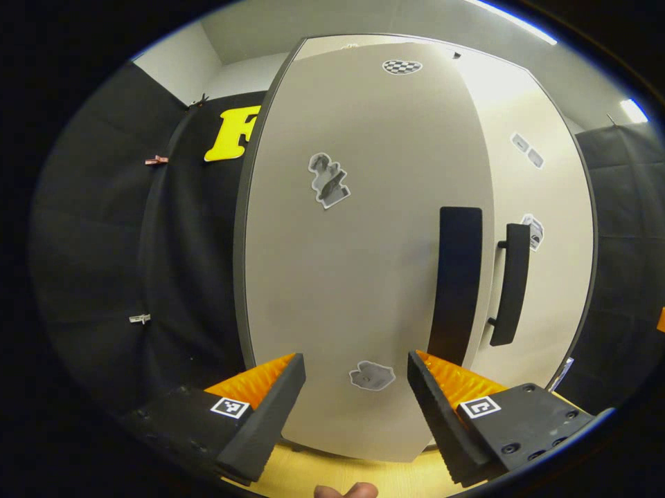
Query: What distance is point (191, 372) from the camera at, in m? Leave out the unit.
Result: 0.680
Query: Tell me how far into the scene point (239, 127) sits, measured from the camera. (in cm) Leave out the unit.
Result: 77.0
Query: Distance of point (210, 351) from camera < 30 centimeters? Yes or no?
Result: No.
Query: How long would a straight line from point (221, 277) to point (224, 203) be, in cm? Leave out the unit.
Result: 31.1
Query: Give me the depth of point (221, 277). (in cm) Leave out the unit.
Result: 73.2
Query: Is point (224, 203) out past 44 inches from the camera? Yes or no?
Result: No.
